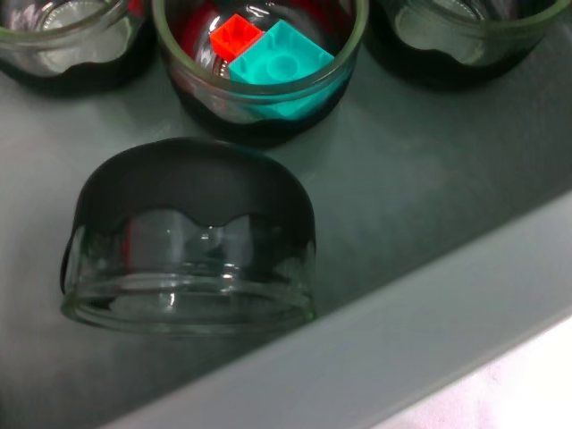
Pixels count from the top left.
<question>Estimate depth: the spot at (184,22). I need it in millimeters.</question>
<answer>From the lens, the spot at (184,22) is about 223 millimeters away.</answer>
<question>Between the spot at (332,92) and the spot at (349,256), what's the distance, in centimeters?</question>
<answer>The distance separating the spot at (332,92) and the spot at (349,256) is roughly 6.5 centimeters.</answer>
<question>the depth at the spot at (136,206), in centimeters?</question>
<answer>The camera sees the spot at (136,206) at a depth of 15.1 centimeters.</answer>
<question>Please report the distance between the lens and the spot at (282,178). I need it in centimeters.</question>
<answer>The spot at (282,178) sits 16.8 centimeters from the camera.</answer>
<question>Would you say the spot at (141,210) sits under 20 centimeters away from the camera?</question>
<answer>Yep</answer>
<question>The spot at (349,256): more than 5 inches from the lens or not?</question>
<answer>Yep</answer>
